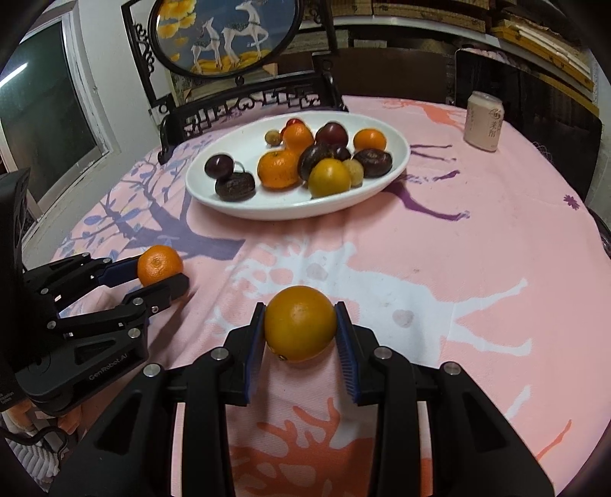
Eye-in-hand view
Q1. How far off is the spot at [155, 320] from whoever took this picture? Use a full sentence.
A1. The camera sees the spot at [155, 320] at a depth of 15.6 cm.

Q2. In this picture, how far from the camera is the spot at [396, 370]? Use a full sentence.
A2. The range from the camera to the spot at [396, 370] is 6.8 cm.

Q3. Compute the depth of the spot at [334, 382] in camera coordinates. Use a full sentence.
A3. The spot at [334, 382] is at a depth of 11.4 cm.

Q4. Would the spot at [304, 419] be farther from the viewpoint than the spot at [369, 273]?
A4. no

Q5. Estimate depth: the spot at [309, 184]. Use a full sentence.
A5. From where the picture was taken, the spot at [309, 184] is about 19.3 cm away.

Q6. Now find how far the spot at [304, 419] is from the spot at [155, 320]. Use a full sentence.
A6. Measured point to point, the spot at [155, 320] and the spot at [304, 419] are 13.6 cm apart.

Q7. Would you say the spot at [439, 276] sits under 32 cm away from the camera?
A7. yes

